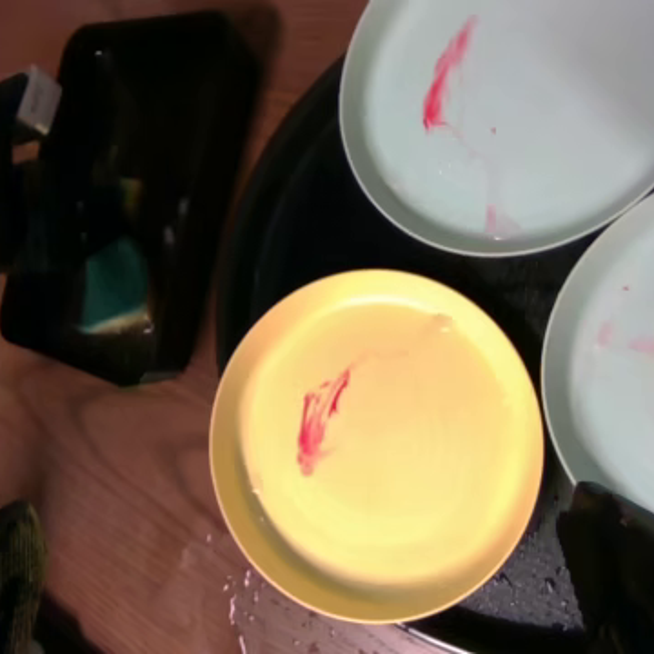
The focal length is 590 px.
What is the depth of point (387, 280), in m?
0.331
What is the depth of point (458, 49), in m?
0.324
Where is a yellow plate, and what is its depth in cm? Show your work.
Pixel: (378, 426)
Opposite edges: (211, 446), (542, 446)
Apparent size = 542 - 211 = 331 px
Actual size ≈ 18.4 cm
Distance = focal length × actual size / apparent size = 590 × 18.4 / 331 = 32.8 cm
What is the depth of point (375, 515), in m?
0.323
